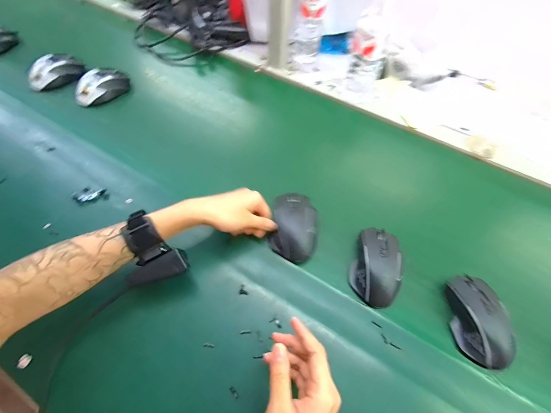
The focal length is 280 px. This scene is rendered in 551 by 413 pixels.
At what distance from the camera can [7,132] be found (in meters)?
0.524

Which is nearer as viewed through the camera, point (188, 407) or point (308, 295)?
point (188, 407)

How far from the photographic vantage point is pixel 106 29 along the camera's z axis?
88.5cm

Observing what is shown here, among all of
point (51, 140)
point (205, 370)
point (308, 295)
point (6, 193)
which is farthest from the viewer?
point (51, 140)

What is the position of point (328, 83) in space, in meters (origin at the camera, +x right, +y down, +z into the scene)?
(0.129, -0.296, 0.657)

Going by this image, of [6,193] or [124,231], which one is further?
[6,193]

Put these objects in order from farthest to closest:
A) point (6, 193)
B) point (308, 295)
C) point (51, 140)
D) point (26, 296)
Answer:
1. point (51, 140)
2. point (6, 193)
3. point (308, 295)
4. point (26, 296)

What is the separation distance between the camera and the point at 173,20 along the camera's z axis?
0.784m

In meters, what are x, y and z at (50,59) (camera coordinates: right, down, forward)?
(-0.500, -0.327, 0.619)

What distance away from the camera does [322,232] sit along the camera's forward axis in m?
0.954

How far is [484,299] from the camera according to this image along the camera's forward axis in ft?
1.206

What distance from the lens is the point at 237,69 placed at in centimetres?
71.6

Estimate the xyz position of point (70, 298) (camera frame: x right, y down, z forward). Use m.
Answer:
(-0.237, 0.107, 0.326)

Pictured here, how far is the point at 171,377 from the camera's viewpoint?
1.096 feet

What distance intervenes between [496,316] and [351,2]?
765mm

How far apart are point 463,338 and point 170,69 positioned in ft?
2.563

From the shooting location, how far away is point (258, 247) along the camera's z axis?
0.426m

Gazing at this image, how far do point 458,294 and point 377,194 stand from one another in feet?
1.743

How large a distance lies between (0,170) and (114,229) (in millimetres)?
343

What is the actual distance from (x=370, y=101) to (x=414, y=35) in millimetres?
297

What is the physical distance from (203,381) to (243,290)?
11.4cm

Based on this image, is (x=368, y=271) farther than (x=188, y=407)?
Yes

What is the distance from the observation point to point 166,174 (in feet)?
2.311
